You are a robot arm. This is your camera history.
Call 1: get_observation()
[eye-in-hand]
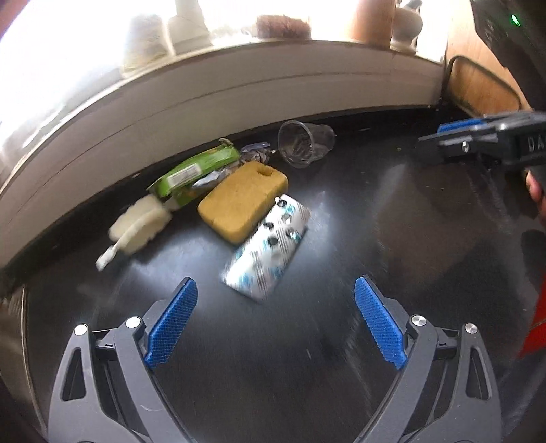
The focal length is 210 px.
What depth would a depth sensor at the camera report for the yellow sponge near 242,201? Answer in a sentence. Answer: It's about 22.5 cm away.
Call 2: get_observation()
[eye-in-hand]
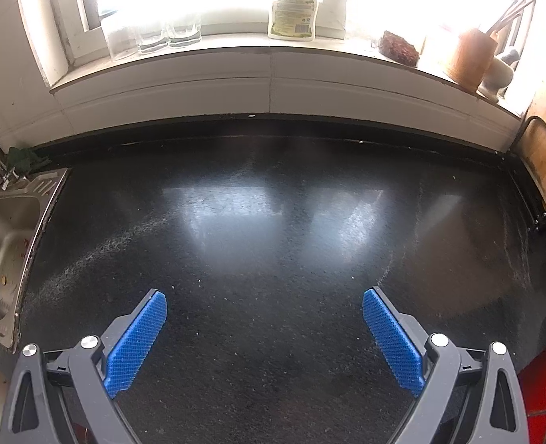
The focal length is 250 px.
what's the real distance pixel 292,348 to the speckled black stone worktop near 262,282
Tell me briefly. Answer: roughly 8.8 cm
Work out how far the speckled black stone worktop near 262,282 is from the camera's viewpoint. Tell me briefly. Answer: Looks like 28.9 cm.
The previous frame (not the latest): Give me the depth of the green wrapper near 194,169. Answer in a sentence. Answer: The green wrapper near 194,169 sits about 22.9 cm away.
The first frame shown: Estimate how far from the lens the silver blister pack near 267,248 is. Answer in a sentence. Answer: The depth is 20.3 cm.
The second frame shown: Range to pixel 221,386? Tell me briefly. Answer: Estimated at 21.8 cm.
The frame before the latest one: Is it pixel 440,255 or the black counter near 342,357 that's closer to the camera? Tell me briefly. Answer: the black counter near 342,357
